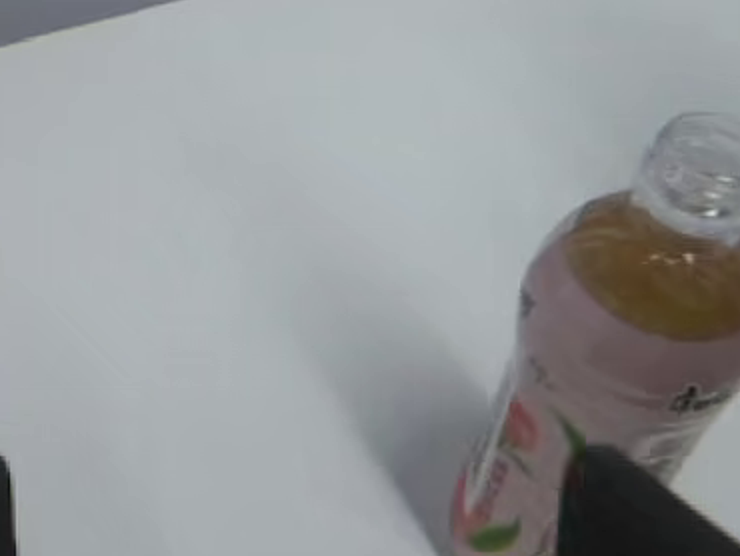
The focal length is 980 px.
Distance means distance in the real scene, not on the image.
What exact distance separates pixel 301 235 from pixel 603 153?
6.96 inches

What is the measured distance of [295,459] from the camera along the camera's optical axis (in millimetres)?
392

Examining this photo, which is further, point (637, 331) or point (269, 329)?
point (269, 329)

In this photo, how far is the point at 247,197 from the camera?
48.6 centimetres

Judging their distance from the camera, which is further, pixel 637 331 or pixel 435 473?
pixel 435 473

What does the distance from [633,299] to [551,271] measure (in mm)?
24

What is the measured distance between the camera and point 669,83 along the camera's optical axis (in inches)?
23.28

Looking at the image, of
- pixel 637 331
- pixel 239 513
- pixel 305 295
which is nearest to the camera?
pixel 637 331

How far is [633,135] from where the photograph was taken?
55.5 centimetres

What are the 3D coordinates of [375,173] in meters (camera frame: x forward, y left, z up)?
(0.511, -0.003, 0.055)

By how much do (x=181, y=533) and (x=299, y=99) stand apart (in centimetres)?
26.8

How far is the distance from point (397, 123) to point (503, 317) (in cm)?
14.2

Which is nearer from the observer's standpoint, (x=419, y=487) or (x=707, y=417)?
(x=707, y=417)

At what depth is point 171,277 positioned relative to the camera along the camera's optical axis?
44.5 cm

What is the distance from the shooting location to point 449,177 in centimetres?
51.4

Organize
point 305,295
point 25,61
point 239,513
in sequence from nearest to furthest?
1. point 239,513
2. point 305,295
3. point 25,61

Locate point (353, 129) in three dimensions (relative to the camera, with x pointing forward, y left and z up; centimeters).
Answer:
(53.4, 0.9, 8.1)

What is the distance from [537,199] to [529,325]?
9.71 inches

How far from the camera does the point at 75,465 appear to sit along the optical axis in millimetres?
377

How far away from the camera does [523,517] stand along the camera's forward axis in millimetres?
321

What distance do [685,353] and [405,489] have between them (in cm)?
16.7

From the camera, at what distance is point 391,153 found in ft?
1.717

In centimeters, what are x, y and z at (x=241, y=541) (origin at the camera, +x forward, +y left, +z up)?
(36.7, 4.8, -9.7)
